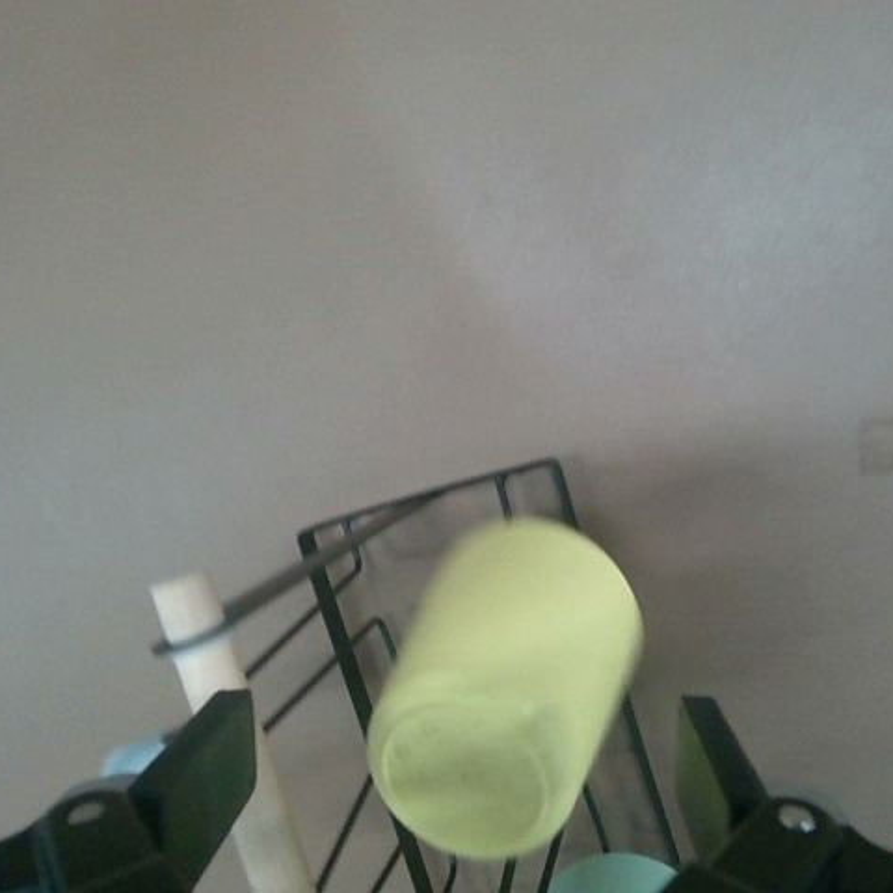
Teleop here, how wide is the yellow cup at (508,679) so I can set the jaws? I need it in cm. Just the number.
6.3
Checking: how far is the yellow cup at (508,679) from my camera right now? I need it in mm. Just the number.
185
